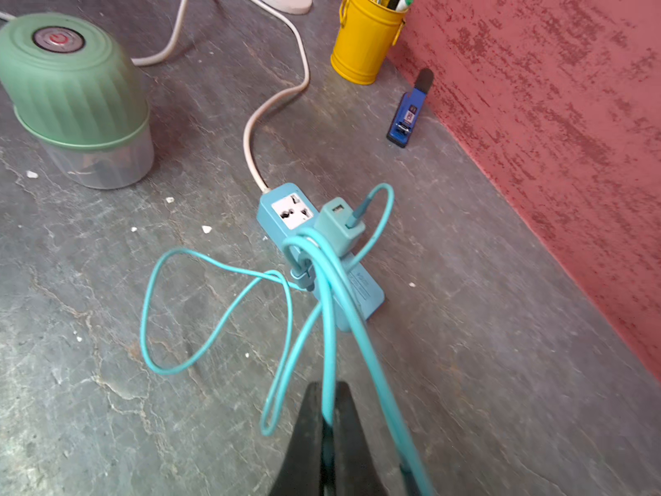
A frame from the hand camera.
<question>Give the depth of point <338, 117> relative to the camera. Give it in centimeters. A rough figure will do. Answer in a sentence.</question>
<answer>The range from the camera to point <338, 117> is 44 cm.</answer>
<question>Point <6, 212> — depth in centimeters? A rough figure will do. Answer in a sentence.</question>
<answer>By my estimate, point <6, 212> is 24 cm from the camera.</answer>
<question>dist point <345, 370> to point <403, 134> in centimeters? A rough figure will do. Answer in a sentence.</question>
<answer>Measured point to point, point <345, 370> and point <403, 134> are 35 cm apart.</answer>
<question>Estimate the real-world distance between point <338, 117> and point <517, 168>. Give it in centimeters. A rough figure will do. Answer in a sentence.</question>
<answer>Point <338, 117> and point <517, 168> sit about 32 cm from each other.</answer>
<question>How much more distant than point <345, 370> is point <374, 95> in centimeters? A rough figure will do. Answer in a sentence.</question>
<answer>Measured from the camera, point <374, 95> sits behind point <345, 370> by 24 cm.</answer>
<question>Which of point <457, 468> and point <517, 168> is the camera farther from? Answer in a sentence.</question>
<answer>Between point <457, 468> and point <517, 168>, the greater distance from the camera belongs to point <517, 168>.</answer>
